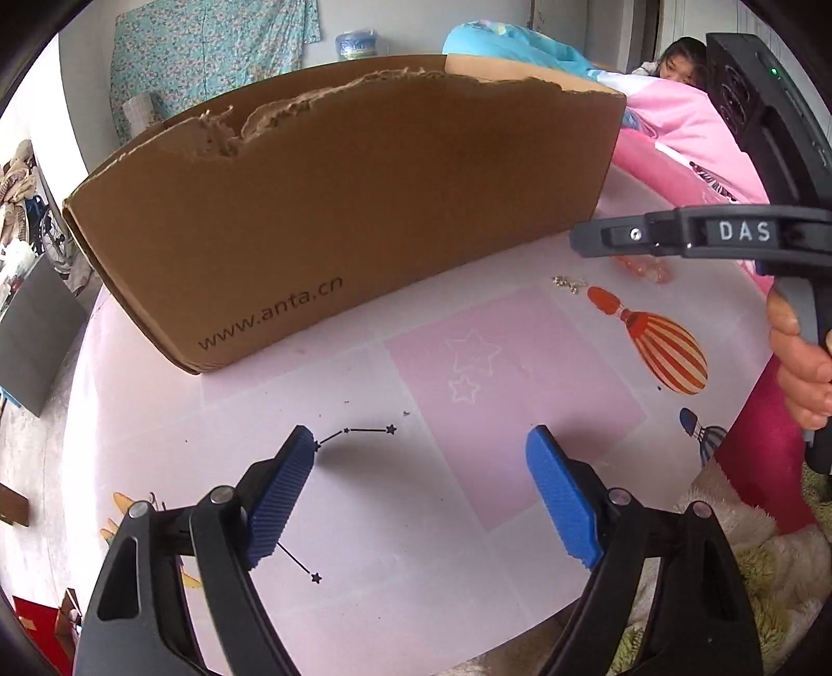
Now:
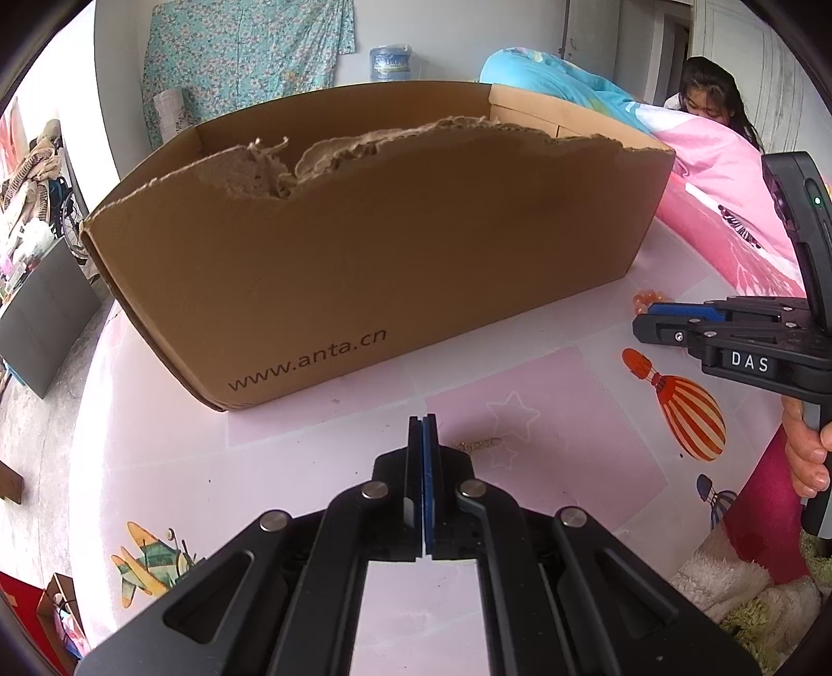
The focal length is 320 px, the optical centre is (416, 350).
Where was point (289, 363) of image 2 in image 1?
[253, 316]
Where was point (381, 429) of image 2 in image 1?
[343, 372]
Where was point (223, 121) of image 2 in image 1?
[186, 112]
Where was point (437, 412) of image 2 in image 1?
[396, 353]
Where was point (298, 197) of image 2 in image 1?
[245, 155]
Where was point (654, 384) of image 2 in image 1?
[623, 319]
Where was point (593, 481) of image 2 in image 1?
[563, 412]
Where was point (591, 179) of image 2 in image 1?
[531, 120]
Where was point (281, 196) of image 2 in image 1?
[230, 155]
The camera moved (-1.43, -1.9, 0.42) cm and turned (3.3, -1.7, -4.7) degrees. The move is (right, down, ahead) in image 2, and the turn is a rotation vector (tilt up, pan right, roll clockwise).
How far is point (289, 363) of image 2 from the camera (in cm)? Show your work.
In image 1: (253, 316)
Lens distortion: too large to triangulate
Depth by eye ~ 13.1 cm
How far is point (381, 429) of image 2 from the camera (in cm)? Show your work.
In image 1: (343, 372)
Lens distortion: small
Without the rotation = (343, 372) rotated by (-3.3, 1.7, 4.7) degrees = (350, 385)
Disparity in y = 385 - 429 = -44 px
Pixels from centre = 385 - 350 = 35 px
Depth = (focal length * move down - pixels from centre * move ahead) / disparity = (320 * (-1.9) - 35 * 0.42) / (-44) = (-608 - 14.7) / (-44) = -622.7 / (-44) = 14.2 cm
